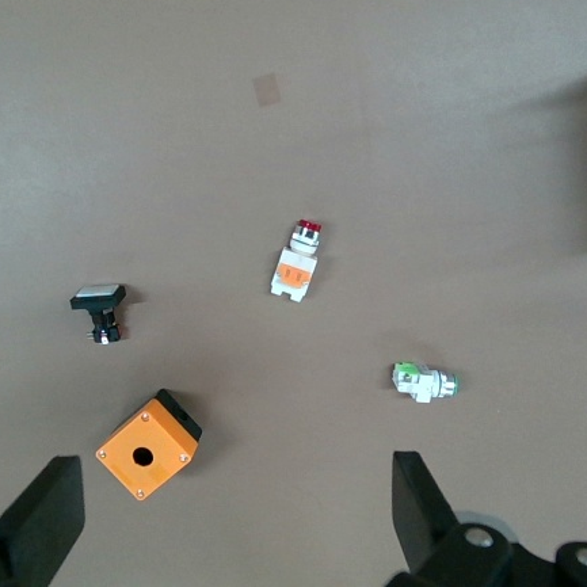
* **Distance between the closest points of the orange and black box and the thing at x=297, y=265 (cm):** 16.4
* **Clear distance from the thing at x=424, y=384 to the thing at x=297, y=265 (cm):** 12.2
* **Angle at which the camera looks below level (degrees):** 78
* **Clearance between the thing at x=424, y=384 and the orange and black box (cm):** 21.7
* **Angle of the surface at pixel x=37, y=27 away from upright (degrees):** 90
